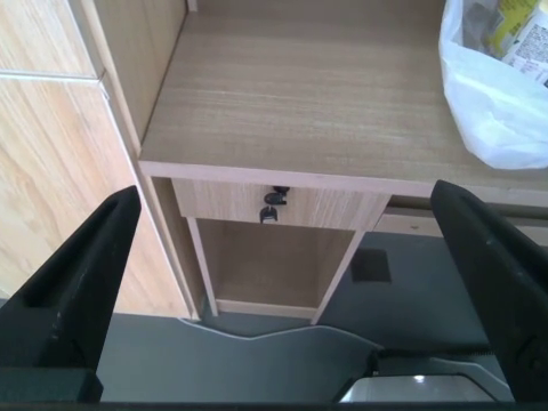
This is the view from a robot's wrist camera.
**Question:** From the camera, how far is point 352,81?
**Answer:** Point 352,81 appears at a camera distance of 54.2 cm.

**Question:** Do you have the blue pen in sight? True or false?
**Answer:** False.

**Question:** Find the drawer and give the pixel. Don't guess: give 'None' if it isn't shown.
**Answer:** 225,204

